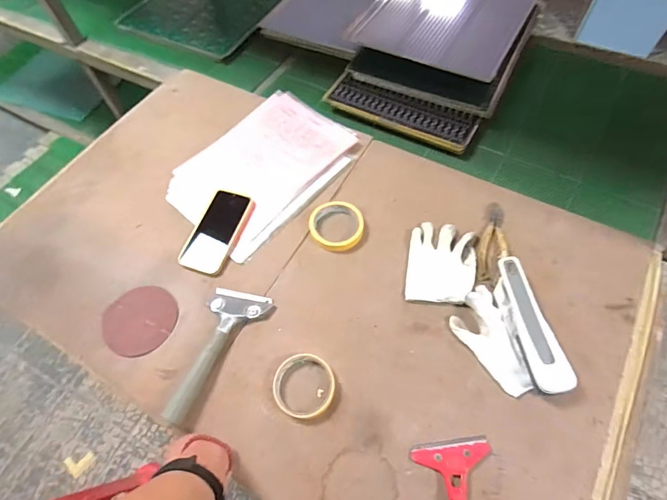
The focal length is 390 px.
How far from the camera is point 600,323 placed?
22.89 inches

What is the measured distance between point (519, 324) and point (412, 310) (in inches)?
6.08

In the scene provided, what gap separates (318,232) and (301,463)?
35.8 cm

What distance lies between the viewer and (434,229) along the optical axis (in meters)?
0.680

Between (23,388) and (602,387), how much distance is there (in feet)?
5.688

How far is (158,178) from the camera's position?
2.519ft

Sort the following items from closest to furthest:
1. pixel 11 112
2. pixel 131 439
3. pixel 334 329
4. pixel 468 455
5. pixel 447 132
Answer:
pixel 468 455 → pixel 334 329 → pixel 447 132 → pixel 131 439 → pixel 11 112

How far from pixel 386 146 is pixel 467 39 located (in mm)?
379

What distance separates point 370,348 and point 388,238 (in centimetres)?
19.8

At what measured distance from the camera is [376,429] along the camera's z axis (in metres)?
0.530

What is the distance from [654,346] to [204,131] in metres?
0.883

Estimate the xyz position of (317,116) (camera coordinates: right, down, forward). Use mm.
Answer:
(-35, -290, 840)

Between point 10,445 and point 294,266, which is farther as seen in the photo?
point 10,445

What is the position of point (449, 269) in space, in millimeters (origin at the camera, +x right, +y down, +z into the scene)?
(189, 31, 632)

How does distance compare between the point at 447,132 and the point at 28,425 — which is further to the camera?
the point at 28,425

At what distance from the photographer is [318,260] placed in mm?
666

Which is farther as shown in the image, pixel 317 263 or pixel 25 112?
pixel 25 112

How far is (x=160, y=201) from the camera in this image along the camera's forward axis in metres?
0.739

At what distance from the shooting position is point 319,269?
658 millimetres

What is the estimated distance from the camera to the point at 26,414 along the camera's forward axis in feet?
4.414

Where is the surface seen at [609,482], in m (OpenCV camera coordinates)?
(0.345, 0.290, 0.484)

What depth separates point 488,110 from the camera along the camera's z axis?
2.754ft

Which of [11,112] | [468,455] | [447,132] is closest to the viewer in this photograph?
[468,455]
